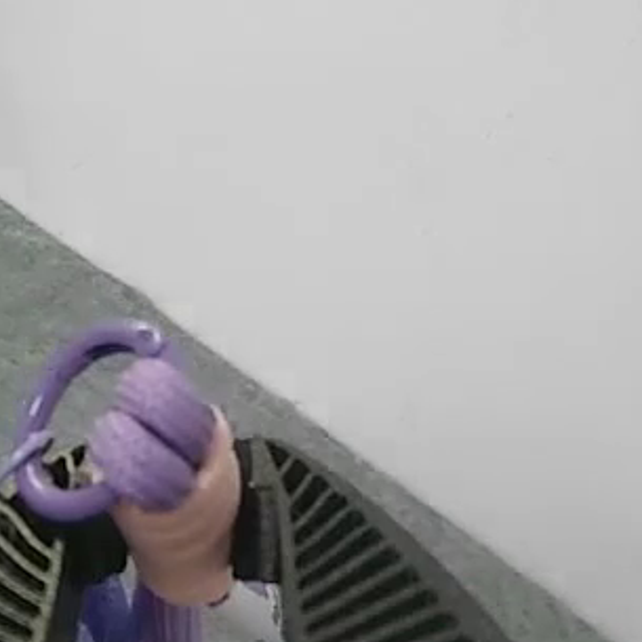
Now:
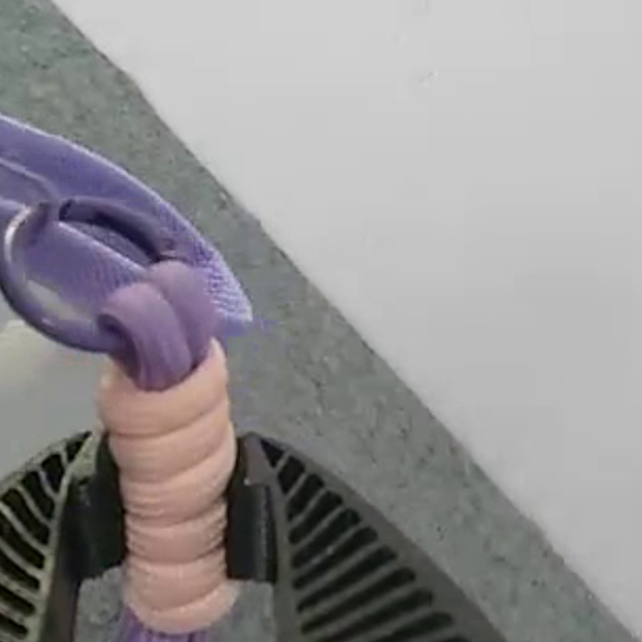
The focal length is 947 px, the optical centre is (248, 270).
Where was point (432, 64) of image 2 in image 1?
[422, 217]
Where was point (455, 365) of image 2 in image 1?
[526, 512]
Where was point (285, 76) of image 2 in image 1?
[283, 258]
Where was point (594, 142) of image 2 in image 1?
[603, 260]
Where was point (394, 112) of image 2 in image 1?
[397, 270]
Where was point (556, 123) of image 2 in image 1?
[560, 249]
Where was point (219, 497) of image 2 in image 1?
moved
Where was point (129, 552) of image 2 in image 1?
on the gripper
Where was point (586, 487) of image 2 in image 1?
out of view
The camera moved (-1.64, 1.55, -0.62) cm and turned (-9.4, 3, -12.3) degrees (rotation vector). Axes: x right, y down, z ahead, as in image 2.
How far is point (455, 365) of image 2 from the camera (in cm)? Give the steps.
In image 1: (526, 512)
Lens distortion: small
Corrected for the turn = (526, 512) rotated by (9.4, -3, 12.3) degrees = (426, 397)
Shift in y = 397 − 365 = 32 px
Pixels from centre = 397 − 270 = 127 px
Depth = (focal length × move down − pixels from centre × move ahead) / shift = (947 × 1.55 − 127 × (-0.62)) / 32 = (1467.85 − (-78.74)) / 32 = 1546.59 / 32 = 48.3 cm
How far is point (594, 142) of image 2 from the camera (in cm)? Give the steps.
In image 1: (603, 260)
Lens distortion: small
Corrected for the turn = (603, 260) rotated by (9.4, -3, 12.3) degrees = (561, 176)
Shift in y = 176 − 142 = 34 px
Pixels from centre = 176 − 270 = -94 px
Depth = (focal length × move down − pixels from centre × move ahead) / shift = (947 × 1.55 − (-94) × (-0.62)) / 34 = (1467.85 − 58.28) / 34 = 1409.57 / 34 = 41.5 cm
